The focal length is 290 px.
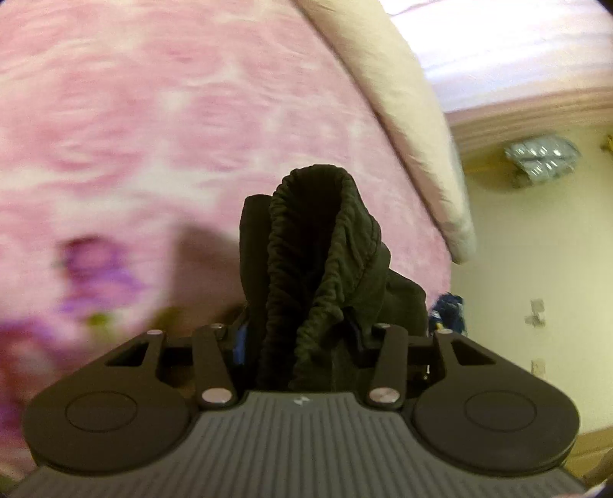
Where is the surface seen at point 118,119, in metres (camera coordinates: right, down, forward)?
(-0.136, -0.094, 0.164)

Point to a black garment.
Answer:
(318,244)

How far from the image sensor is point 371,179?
0.532 metres

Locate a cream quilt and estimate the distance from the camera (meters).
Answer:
[406,114], 0.629 meters

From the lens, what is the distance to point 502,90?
1.358m

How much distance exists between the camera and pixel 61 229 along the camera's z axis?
0.129 m

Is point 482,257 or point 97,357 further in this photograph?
point 482,257

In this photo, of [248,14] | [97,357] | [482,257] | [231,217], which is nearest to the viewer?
[97,357]

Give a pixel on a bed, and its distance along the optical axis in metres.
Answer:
[161,126], 0.197 metres

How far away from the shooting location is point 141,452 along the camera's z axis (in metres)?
0.038

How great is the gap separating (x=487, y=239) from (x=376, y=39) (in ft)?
5.952

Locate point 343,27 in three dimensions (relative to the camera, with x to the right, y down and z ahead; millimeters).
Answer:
(83, -448, 455)

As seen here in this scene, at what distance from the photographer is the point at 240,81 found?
28.1 centimetres

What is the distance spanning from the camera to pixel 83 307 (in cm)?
13.4

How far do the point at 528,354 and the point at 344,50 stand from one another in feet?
6.098

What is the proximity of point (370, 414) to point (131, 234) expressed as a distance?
180 millimetres

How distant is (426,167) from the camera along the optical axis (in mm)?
733

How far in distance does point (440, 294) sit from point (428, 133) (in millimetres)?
510

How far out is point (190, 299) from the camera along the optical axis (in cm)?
20.1

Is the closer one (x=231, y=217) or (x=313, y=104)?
(x=231, y=217)
